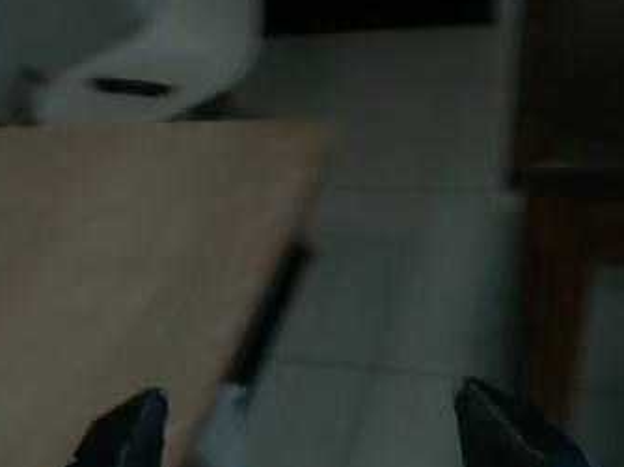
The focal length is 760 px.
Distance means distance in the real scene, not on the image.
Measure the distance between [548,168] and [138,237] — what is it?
21.0 cm

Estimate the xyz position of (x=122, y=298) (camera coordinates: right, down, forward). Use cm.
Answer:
(-8.5, 2.9, 33.4)

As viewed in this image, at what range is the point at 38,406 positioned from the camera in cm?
28.4

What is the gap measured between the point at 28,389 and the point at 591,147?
11.66 inches

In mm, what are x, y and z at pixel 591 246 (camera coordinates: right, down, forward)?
(148, 8, 419)

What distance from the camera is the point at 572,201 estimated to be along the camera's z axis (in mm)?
407

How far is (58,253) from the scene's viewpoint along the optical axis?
14.58 inches

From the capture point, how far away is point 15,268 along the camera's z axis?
0.367 meters

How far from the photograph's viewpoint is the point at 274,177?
40.0cm

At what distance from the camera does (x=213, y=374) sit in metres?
0.286

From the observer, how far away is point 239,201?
0.384 m

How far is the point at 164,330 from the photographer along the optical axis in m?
0.311

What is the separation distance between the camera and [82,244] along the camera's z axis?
0.375 metres

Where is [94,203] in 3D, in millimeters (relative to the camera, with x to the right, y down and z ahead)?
(-118, -16, 406)
